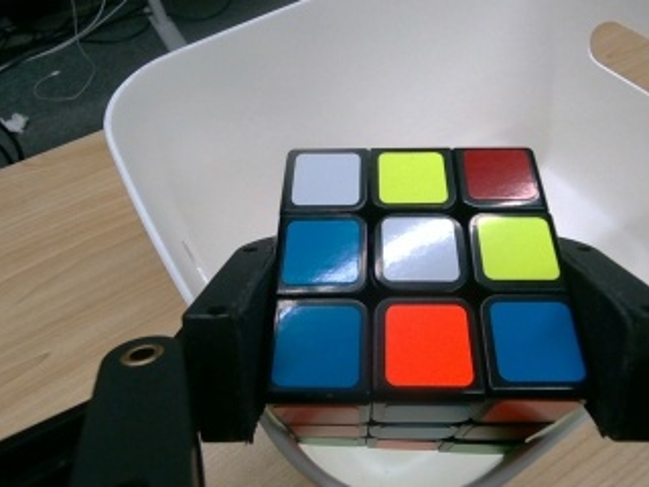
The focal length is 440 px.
Question: Say the depth of point (224, 145).
A) 0.348m
B) 0.211m
Answer: B

Question: Checking: how far is point (98, 236) from my camera right now?
A) 0.163m
B) 0.320m
C) 0.629m
D) 0.083m
Answer: B

Question: Point (512, 116) is how far from point (585, 451)?
A) 0.218m
B) 0.102m
Answer: A

Question: Find the real distance, not the image one, between point (98, 236) and point (518, 114).
A) 0.307m
B) 0.182m
C) 0.108m
D) 0.519m
Answer: A

Question: What's the depth of point (3, 252) in this frame?
A) 0.319m
B) 0.722m
C) 0.212m
D) 0.480m
Answer: A

Question: I'd like the distance from the camera to point (627, 165).
A) 0.450m
B) 0.257m
Answer: B

Question: From where this photo was taken, how far away is point (512, 116)?
A) 0.203m
B) 0.303m
Answer: B

Question: What is the distance between the camera and point (585, 451)?
A) 0.039m
B) 0.069m
C) 0.213m
D) 0.121m
Answer: C

